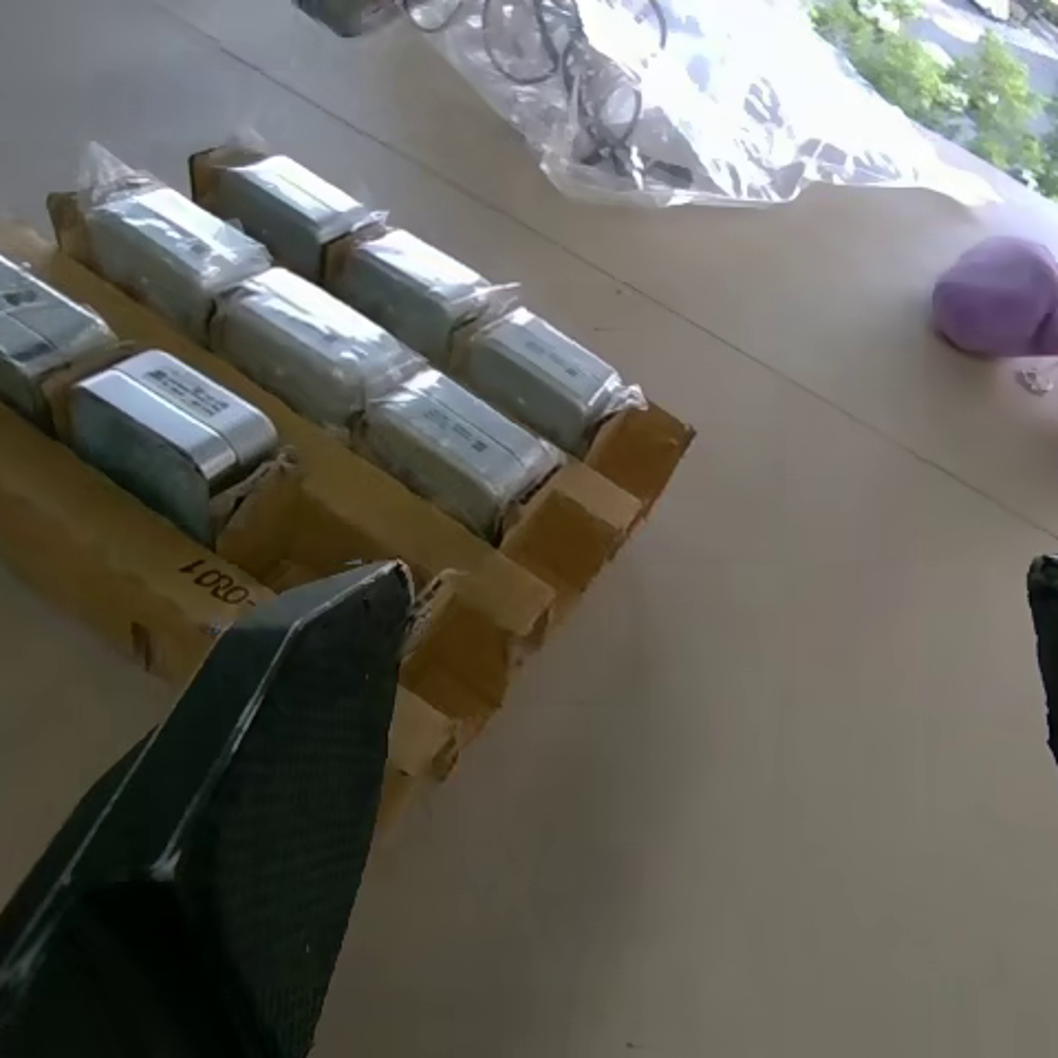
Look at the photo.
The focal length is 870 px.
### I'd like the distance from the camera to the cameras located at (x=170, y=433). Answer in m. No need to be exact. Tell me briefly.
In this image, the depth of the cameras located at (x=170, y=433) is roughly 0.20 m.

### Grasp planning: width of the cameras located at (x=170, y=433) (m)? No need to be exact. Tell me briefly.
From the image, the width of the cameras located at (x=170, y=433) is estimated at 0.04 m.

